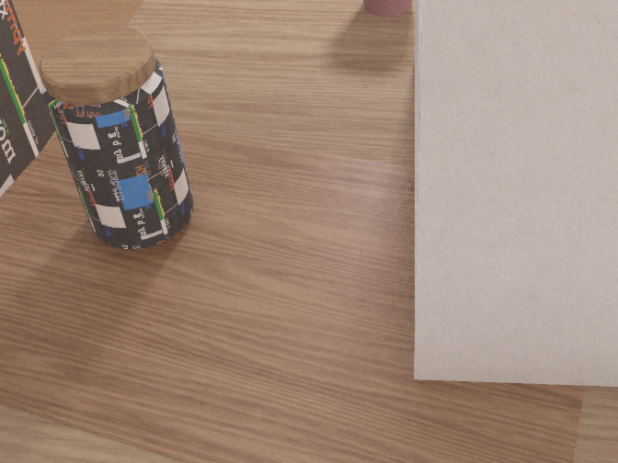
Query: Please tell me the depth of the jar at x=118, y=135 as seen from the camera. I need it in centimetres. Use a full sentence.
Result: The picture puts the jar at x=118, y=135 at a depth of 50.3 cm.
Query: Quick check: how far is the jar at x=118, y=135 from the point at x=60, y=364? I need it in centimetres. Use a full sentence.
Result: The jar at x=118, y=135 and the point at x=60, y=364 sit about 14.9 cm from each other.
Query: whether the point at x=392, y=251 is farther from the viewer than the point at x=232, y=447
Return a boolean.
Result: true
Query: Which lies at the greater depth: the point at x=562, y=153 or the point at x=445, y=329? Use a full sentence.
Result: Of the point at x=562, y=153 and the point at x=445, y=329, the one sitting further away is the point at x=445, y=329.
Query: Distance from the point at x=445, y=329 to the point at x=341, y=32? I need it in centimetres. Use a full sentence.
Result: Taking depth into account, the point at x=341, y=32 and the point at x=445, y=329 are 40.3 cm apart.
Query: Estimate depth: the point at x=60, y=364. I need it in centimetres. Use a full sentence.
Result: The point at x=60, y=364 lies at roughly 51.0 cm from the camera.
